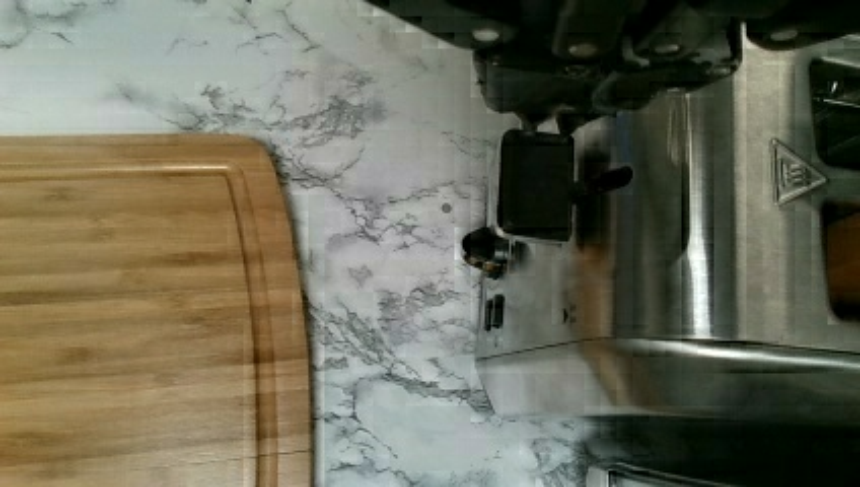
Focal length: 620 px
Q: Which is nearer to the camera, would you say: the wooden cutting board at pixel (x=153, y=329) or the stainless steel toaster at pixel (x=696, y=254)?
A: the stainless steel toaster
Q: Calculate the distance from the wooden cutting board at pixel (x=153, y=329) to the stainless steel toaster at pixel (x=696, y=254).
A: 0.249 metres
